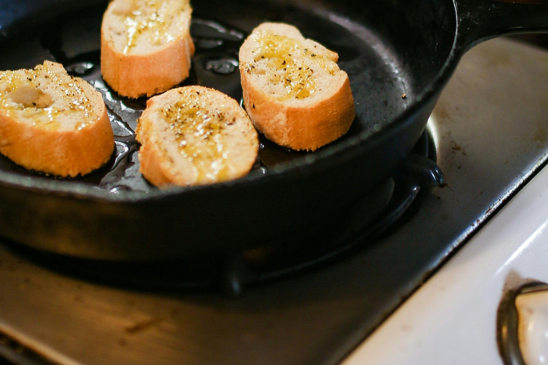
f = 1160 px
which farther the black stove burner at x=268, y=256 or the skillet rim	the black stove burner
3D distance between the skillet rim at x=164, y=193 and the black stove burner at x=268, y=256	0.09 meters
